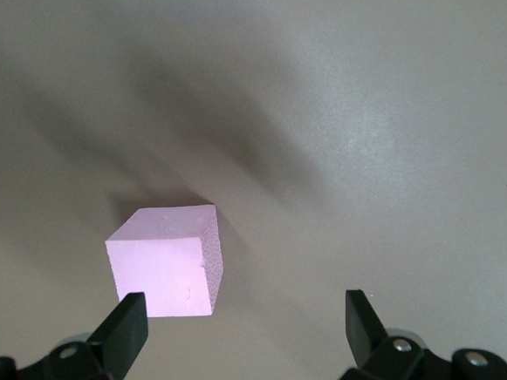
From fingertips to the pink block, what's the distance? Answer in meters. 0.08 meters
